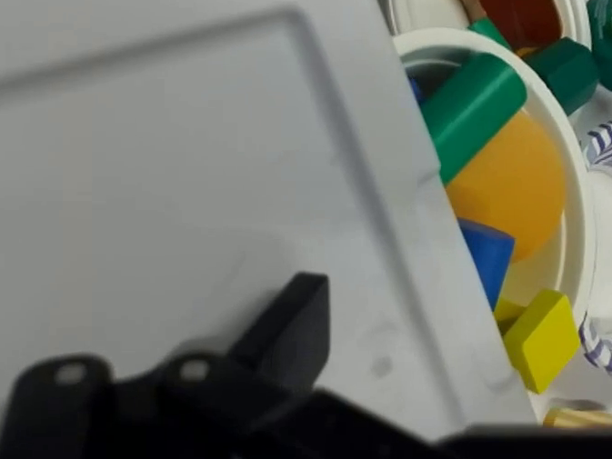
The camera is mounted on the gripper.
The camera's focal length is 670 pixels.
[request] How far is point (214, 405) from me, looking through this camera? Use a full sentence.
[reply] In this image, the depth of point (214, 405) is roughly 10.6 centimeters.
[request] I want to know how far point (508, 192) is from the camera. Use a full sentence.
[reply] The distance from the camera to point (508, 192) is 27.7 centimeters.
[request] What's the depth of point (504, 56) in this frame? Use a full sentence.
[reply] The photo places point (504, 56) at a depth of 26.4 centimeters.
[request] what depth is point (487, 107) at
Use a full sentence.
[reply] Point (487, 107) is at a depth of 24.8 centimeters.
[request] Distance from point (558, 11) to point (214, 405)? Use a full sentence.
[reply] A straight line from point (214, 405) to point (558, 11) would be 33.5 centimeters long.
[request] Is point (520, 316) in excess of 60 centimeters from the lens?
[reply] Nope.
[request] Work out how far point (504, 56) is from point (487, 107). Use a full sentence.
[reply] The direct distance between point (504, 56) and point (487, 107) works out to 3.1 centimeters.
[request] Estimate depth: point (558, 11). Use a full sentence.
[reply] Relative to the camera, point (558, 11) sits at a depth of 36.1 centimeters.
